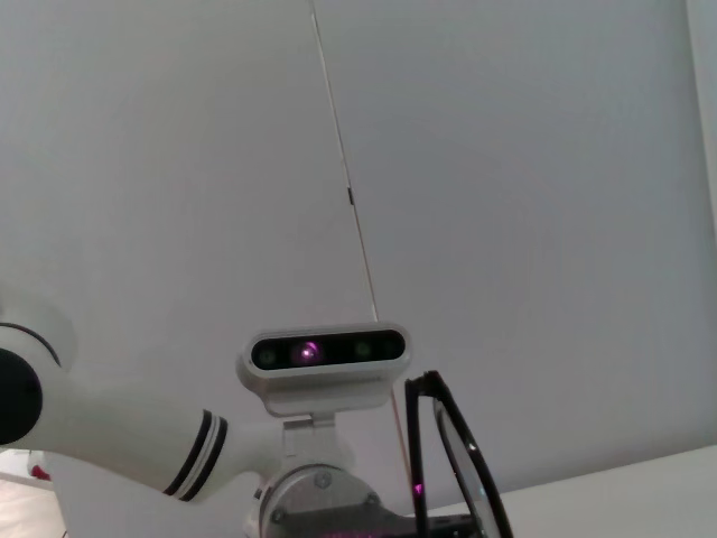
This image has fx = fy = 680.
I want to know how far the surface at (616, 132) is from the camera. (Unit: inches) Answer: 30.4
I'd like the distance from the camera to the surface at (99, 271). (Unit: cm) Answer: 76.6
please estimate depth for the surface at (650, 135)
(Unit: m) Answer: 0.773
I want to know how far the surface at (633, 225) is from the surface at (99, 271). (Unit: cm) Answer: 61.0
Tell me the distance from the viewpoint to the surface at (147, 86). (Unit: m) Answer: 0.742
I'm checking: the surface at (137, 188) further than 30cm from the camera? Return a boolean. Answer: true
